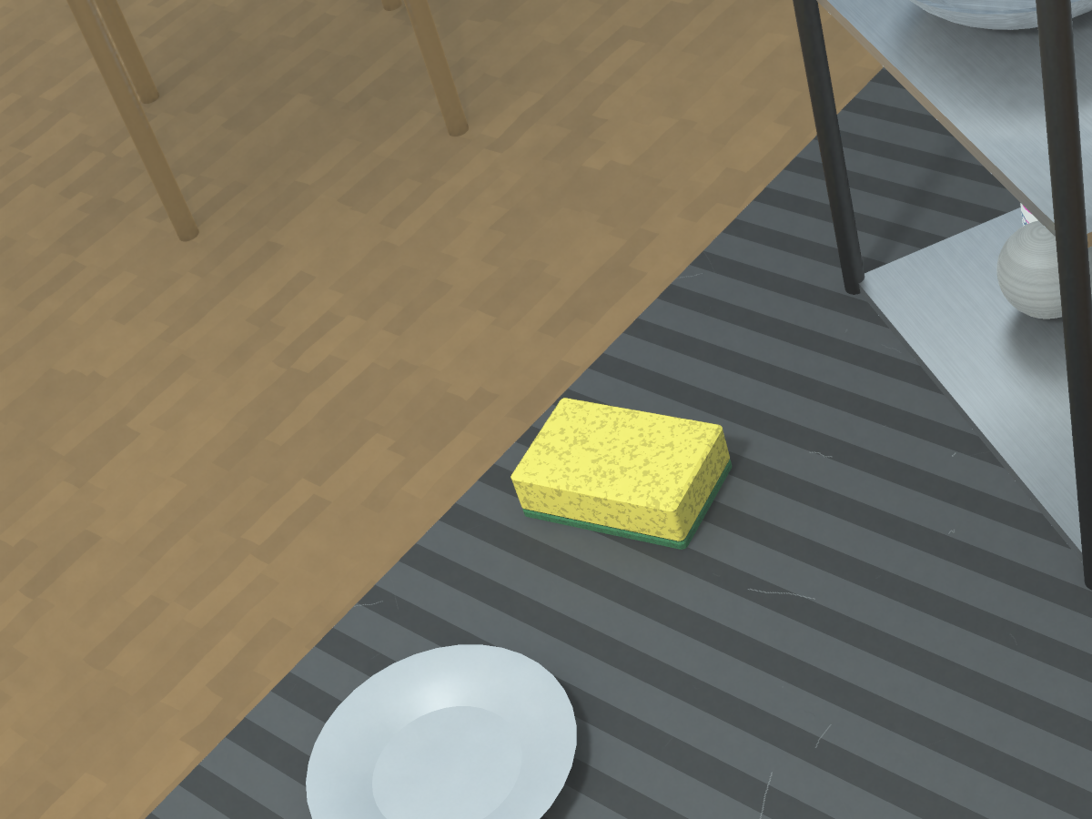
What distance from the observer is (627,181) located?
235.9 centimetres

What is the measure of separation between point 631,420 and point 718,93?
4.678 feet

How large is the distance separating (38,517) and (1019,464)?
140.7 cm

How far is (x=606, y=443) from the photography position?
1087 mm

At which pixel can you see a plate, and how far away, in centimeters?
[446,741], 99.7 centimeters

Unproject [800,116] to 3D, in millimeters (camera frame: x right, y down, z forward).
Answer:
(315, -363, 2371)

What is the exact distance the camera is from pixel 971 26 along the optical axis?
3.081ft

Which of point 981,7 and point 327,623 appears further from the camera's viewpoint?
point 327,623

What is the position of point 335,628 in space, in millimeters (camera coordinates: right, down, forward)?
(-119, 124, 1081)

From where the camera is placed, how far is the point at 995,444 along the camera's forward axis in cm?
104.9

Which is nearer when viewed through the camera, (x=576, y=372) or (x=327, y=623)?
(x=327, y=623)

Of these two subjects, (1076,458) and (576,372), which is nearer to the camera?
(1076,458)

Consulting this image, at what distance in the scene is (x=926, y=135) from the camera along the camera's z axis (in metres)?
1.279

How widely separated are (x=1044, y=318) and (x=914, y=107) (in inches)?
9.81

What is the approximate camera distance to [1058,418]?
1.052 m

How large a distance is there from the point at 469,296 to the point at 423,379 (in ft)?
0.475

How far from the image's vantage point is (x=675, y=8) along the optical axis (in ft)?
8.607

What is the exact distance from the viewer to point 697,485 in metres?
1.058
